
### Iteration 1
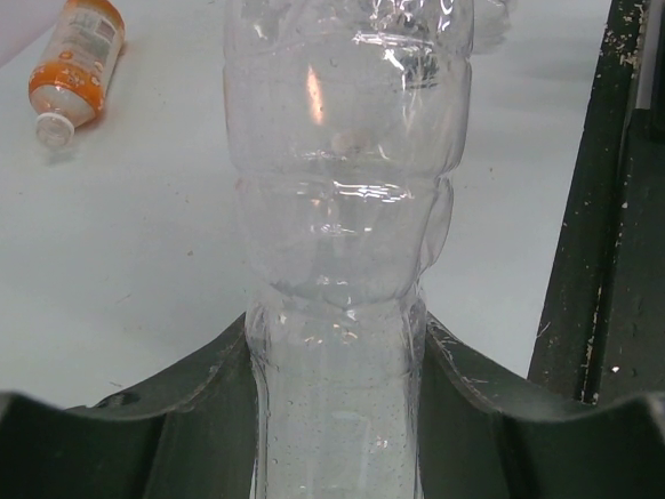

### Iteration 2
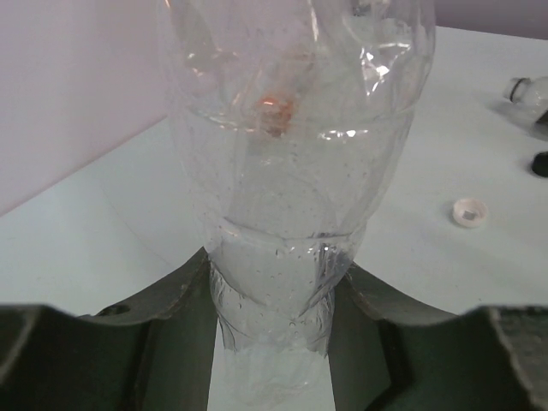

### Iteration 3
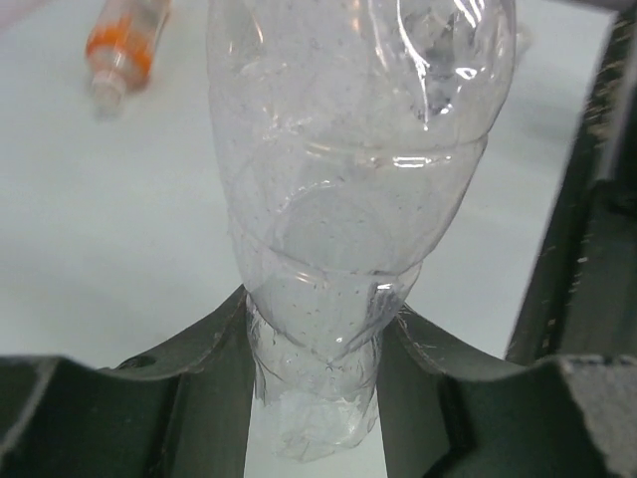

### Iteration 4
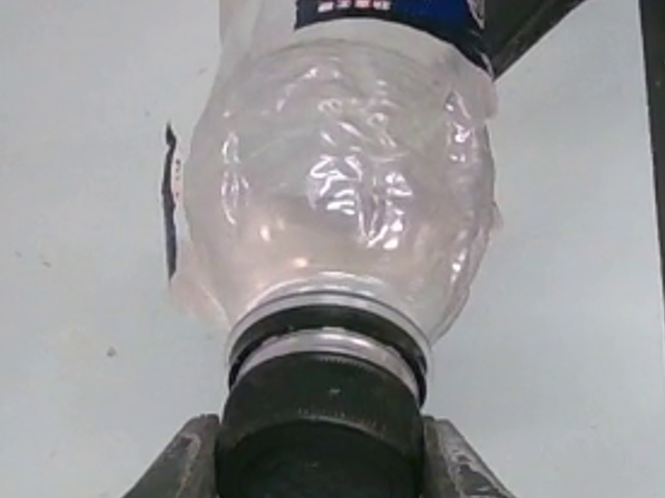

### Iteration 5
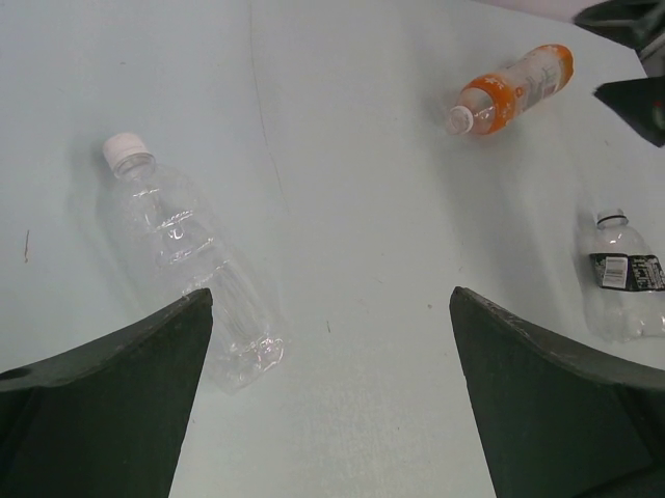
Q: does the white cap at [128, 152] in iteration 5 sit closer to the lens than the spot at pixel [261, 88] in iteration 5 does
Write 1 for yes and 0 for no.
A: 1
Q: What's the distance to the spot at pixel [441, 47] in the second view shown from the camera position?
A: Somewhere near 23.3 inches.
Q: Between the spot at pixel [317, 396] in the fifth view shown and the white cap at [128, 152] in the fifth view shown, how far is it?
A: It's about 9.4 inches.
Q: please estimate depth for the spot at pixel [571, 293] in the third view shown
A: Roughly 12.4 inches from the viewpoint.
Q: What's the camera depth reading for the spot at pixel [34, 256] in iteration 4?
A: I'd say 17.9 inches.
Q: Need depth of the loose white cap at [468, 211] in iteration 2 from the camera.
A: Its depth is about 13.6 inches.
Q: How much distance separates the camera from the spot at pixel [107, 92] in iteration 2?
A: The camera is 22.3 inches from the spot at pixel [107, 92] in iteration 2.
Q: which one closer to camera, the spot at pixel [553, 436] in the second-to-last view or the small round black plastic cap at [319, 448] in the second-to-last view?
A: The small round black plastic cap at [319, 448] in the second-to-last view is closer to the camera.
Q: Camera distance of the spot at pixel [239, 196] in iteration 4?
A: Looks like 6.3 inches.
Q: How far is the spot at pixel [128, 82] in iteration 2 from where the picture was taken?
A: 22.9 inches from the camera.
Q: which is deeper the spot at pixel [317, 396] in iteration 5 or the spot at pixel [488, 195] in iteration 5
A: The spot at pixel [488, 195] in iteration 5 is further away.
